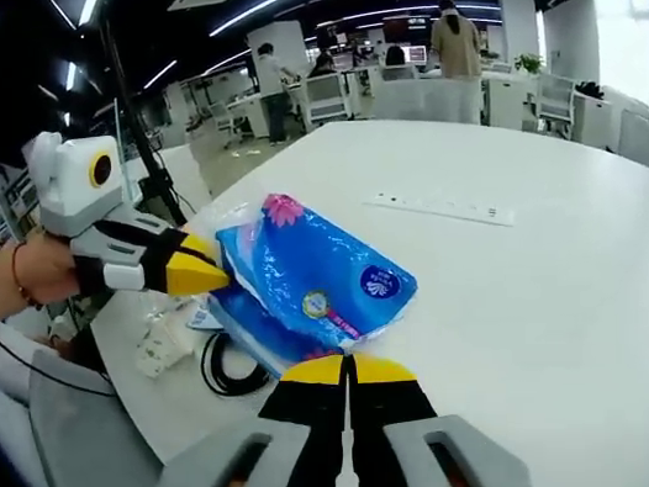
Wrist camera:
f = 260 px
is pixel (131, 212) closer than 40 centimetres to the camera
yep

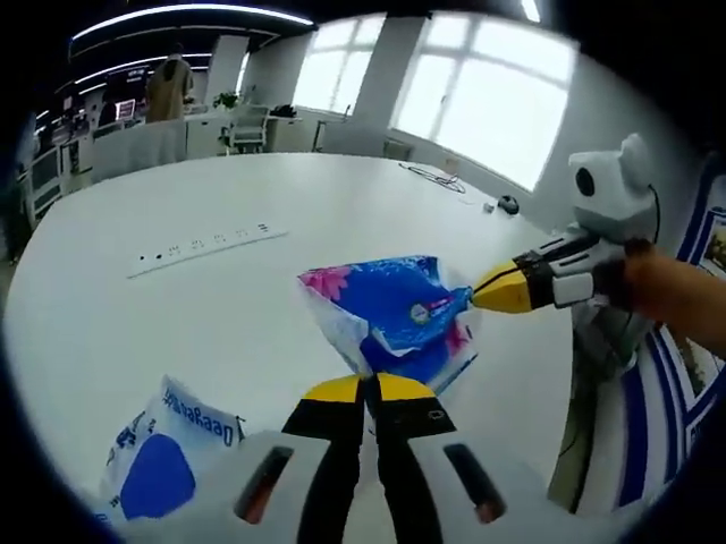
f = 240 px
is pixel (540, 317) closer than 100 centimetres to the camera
yep

